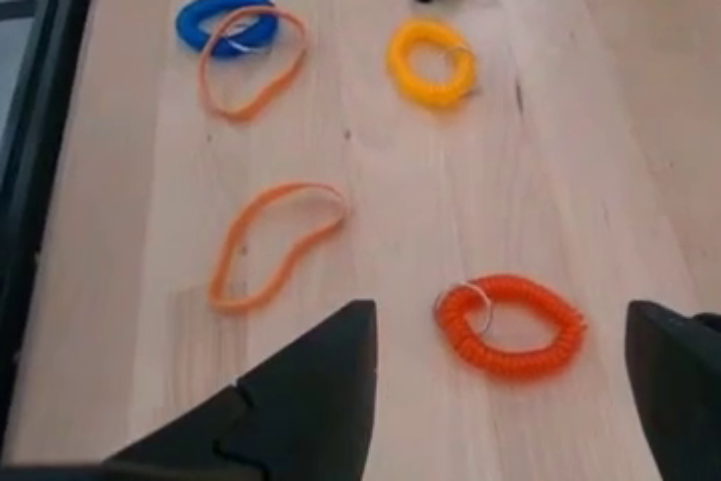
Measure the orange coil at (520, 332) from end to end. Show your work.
Actual size ≈ 5.6 cm
Edges: (445, 295), (572, 358)
Size in pixels = √((572 - 445)² + (358 - 295)²) = 142 px
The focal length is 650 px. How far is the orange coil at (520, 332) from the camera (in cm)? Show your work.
Depth = focal length · actual size / size in pixels = 650 · 5.6 / 142 = 25.6 cm
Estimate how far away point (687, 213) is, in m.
0.29
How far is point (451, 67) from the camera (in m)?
0.34
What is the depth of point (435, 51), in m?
0.35
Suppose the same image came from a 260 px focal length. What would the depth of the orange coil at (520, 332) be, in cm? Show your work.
Depth = focal length · actual size / size in pixels = 260 · 5.6 / 142 = 10.3 cm
